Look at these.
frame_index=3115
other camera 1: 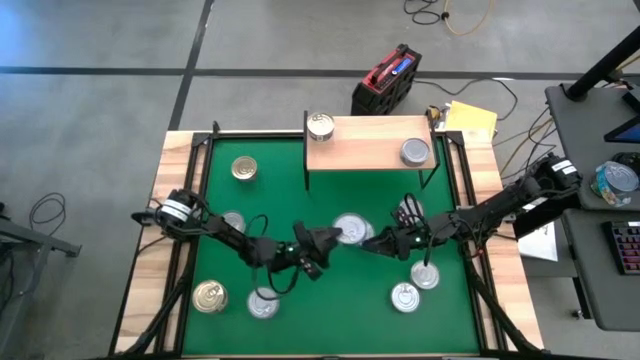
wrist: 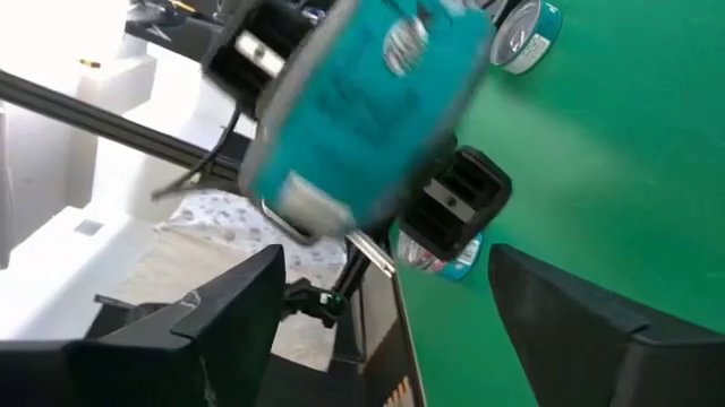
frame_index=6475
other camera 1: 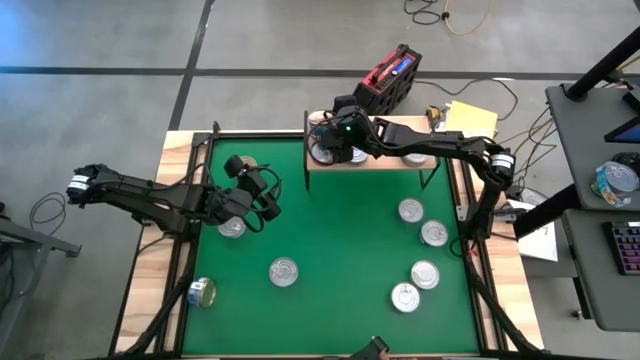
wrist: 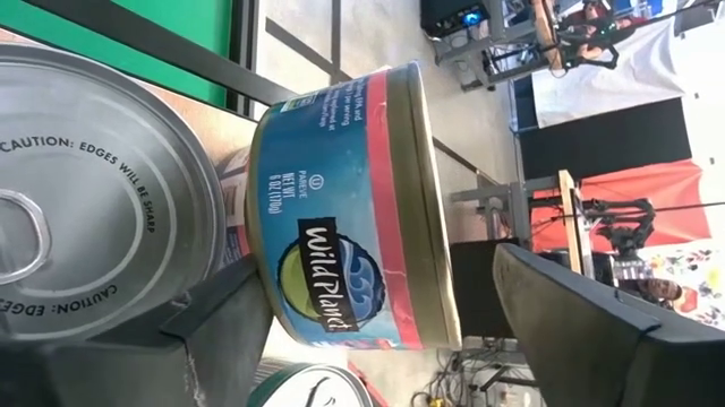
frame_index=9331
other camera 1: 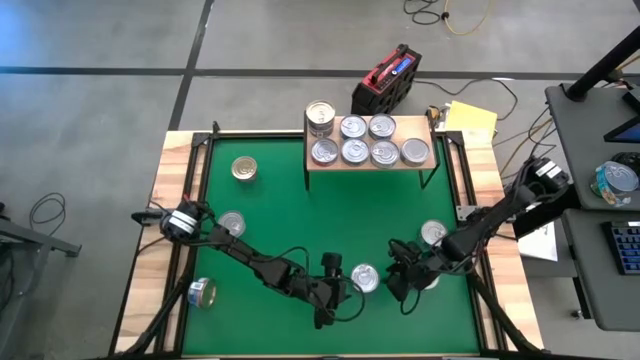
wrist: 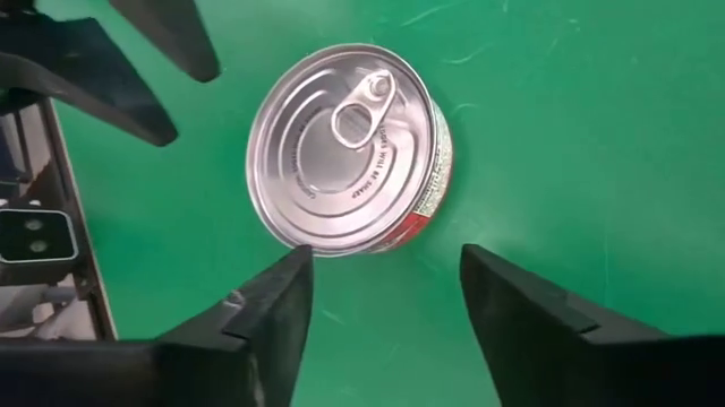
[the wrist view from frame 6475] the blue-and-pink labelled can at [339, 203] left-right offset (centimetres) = 1.5 to the left
